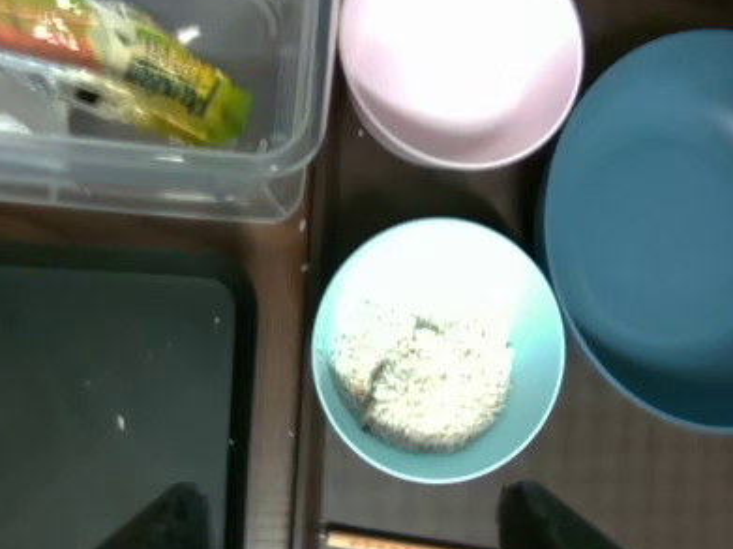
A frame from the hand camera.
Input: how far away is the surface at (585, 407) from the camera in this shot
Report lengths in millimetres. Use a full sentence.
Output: Seen from the camera, the surface at (585, 407) lies at a depth of 340 mm.
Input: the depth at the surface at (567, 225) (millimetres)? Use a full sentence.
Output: Looking through the camera, the surface at (567, 225) is about 342 mm away.
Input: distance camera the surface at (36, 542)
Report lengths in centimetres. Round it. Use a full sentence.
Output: The depth of the surface at (36, 542) is 28 cm.
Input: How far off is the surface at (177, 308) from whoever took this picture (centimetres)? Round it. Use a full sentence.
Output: Along the camera's viewing axis, the surface at (177, 308) is 30 cm out.
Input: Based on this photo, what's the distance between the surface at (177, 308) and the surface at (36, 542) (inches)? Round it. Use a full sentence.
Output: The surface at (177, 308) and the surface at (36, 542) are 5 in apart.
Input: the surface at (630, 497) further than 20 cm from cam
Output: yes
